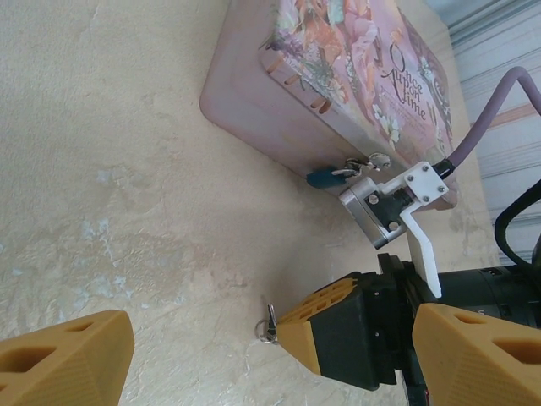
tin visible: True.
